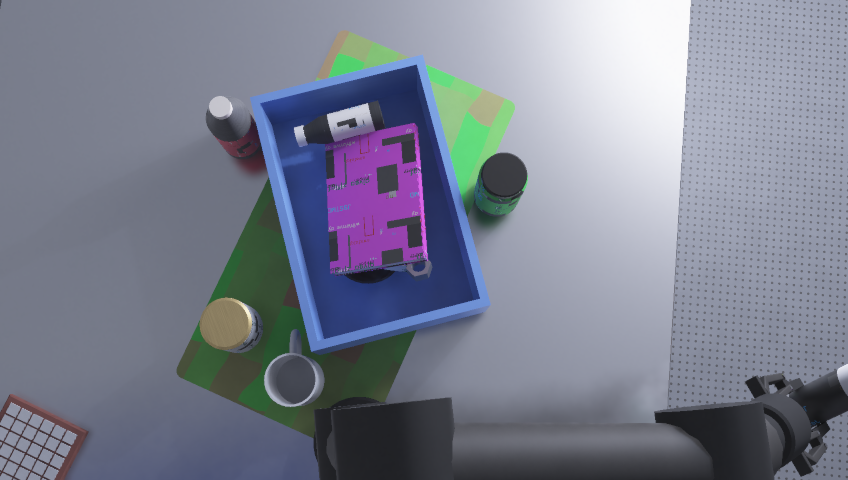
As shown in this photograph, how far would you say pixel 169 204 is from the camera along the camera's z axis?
1.518m

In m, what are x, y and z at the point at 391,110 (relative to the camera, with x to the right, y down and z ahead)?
(-0.051, -0.204, 1.539)

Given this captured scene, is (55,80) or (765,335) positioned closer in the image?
(55,80)

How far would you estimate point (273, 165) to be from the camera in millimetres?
1404

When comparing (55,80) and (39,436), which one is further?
(55,80)

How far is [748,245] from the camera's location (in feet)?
7.810

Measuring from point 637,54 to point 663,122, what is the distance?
11.8 cm

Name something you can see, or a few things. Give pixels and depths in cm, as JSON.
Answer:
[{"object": "bottle", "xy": [341, 125], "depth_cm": 143.0}, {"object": "can", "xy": [231, 325], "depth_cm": 137.8}]

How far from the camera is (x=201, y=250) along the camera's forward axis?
1507 mm

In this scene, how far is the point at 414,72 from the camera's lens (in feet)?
4.799

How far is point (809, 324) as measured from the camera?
7.714ft

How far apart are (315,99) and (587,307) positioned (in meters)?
0.520

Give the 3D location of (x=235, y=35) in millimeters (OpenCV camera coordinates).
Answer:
(-301, -327, 1562)

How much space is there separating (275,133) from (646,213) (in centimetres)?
59.3

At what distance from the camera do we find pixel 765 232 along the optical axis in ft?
7.828

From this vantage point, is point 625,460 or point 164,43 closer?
point 625,460

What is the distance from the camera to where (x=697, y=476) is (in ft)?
2.818

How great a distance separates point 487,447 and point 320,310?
2.386 ft
